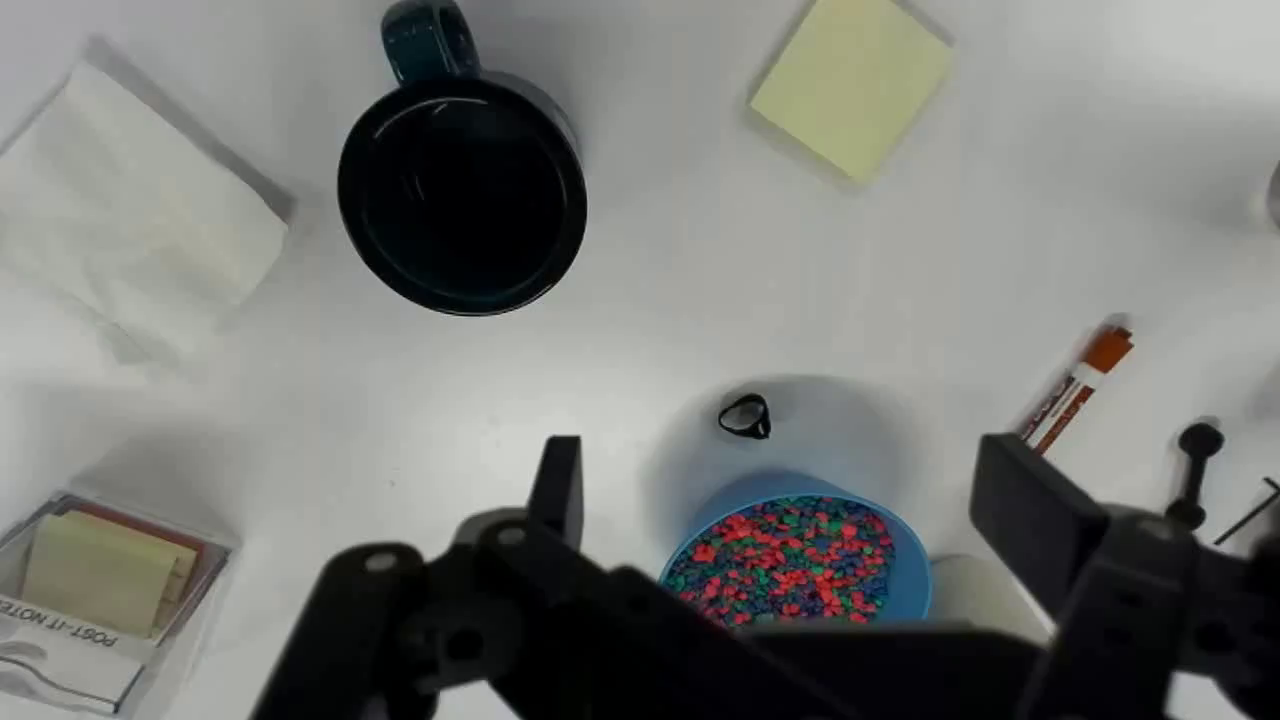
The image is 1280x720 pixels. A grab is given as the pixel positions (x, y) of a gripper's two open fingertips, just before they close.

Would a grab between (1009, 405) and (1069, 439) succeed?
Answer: Yes

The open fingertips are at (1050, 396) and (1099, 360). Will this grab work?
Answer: No

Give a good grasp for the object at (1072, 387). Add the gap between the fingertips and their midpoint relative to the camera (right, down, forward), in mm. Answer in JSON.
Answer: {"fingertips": [[1034, 435], [1114, 317]], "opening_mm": 90, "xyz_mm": [275, 9, 474]}

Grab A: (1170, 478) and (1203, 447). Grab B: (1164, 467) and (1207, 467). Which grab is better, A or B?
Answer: B

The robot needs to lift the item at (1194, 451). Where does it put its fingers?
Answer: [[1175, 516], [1198, 417]]

